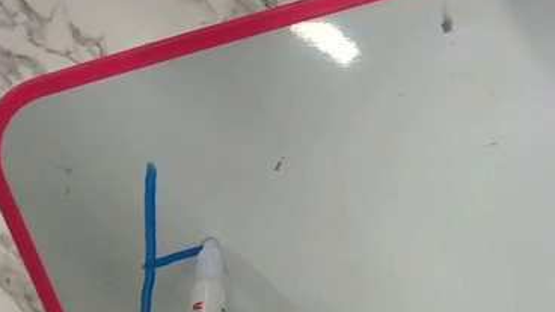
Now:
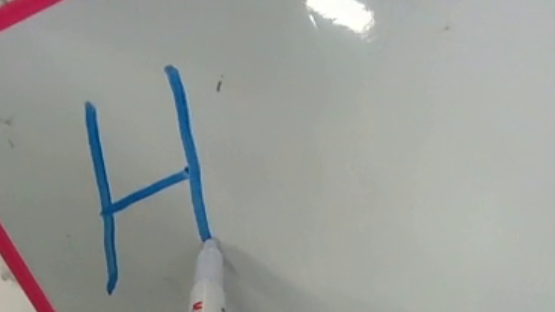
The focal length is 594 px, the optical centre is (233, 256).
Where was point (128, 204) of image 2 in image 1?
[172, 261]
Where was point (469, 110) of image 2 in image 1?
[498, 216]
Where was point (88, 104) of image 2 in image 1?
[150, 165]
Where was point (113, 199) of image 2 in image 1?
[158, 255]
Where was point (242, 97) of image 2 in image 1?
[296, 177]
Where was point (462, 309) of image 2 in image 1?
out of view
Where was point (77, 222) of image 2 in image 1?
[118, 271]
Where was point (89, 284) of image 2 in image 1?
out of view
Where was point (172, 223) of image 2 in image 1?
hidden
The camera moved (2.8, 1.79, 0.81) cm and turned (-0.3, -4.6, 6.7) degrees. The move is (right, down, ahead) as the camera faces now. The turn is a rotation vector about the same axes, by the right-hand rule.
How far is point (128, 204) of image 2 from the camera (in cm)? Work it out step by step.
Same point in image 1: (172, 261)
Lens distortion: small
Corrected for the turn = (172, 261) rotated by (0.3, 4.6, -6.7) degrees = (221, 262)
Disparity in x = 221 - 128 = 93 px
Pixels from centre = 221 - 233 = -12 px
Depth = (focal length * move right - pixels from centre * move ahead) / disparity = (594 * 2.8 - (-12) * 0.81) / 93 = (1663.2 - (-9.72)) / 93 = 1672.92 / 93 = 18.0 cm
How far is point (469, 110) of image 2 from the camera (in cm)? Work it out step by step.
Same point in image 1: (498, 216)
Lens distortion: small
Corrected for the turn = (498, 216) rotated by (0.3, 4.6, -6.7) degrees = (550, 176)
Disparity in x = 550 - 469 = 81 px
Pixels from centre = 550 - 233 = 317 px
Depth = (focal length * move right - pixels from centre * move ahead) / disparity = (594 * 2.8 - 317 * 0.81) / 81 = (1663.2 - 256.77) / 81 = 1406.43 / 81 = 17.4 cm
